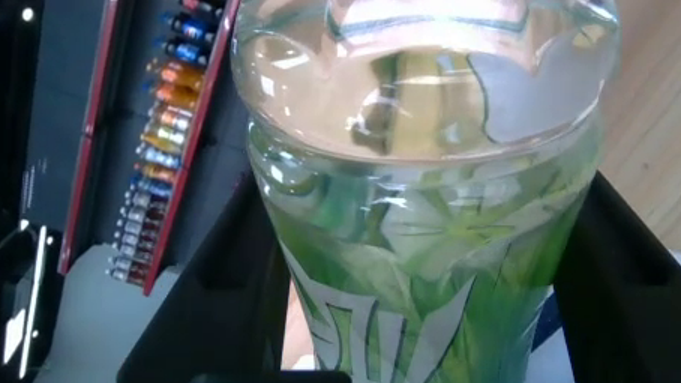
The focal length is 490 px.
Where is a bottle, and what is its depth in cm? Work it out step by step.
Pixel: (183, 24)
Opposite edges: (163, 15), (213, 38)
Span in pixels = sqrt((213 - 163)^2 + (38 - 15)^2) = 55 px
Real span: about 18.8 cm
Distance = focal length * real span / span in pixels = 490 * 18.8 / 55 = 167.5 cm
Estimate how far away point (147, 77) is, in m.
1.834
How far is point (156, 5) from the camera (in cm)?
170.5
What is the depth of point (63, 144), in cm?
203.7
